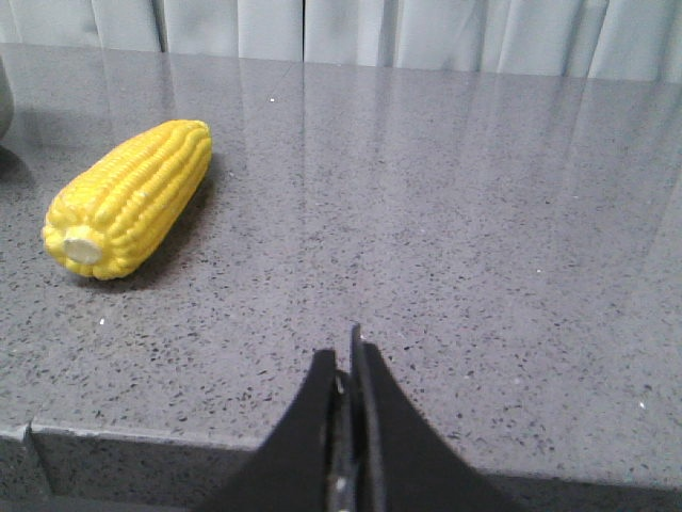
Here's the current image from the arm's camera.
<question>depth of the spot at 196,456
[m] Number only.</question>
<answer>0.184</answer>
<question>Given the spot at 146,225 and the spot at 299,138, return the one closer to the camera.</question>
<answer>spot at 146,225</answer>
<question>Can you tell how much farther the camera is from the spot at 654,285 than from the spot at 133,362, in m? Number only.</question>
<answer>0.067</answer>
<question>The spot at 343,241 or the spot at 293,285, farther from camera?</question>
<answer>spot at 343,241</answer>
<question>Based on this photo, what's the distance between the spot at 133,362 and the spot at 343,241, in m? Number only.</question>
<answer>0.135</answer>
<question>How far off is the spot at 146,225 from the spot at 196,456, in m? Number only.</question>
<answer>0.117</answer>
